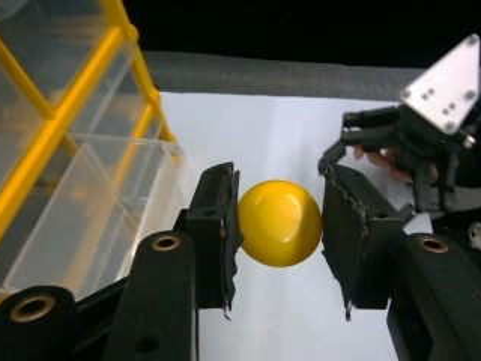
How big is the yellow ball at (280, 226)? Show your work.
Real size ≈ 2.4 cm
Edges: (280, 181), (280, 266)
Size in the image = 266 − 181 = 85 px
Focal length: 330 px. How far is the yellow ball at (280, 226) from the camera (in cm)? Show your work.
Depth = focal length × real size ÷ size in the image = 330 × 2.4 ÷ 85 = 9.3 cm
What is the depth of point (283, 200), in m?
0.091
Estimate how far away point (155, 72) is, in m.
1.558
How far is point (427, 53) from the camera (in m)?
1.426
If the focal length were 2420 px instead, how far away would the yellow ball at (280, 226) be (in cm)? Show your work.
Depth = focal length × real size ÷ size in the image = 2420 × 2.4 ÷ 85 = 68.3 cm
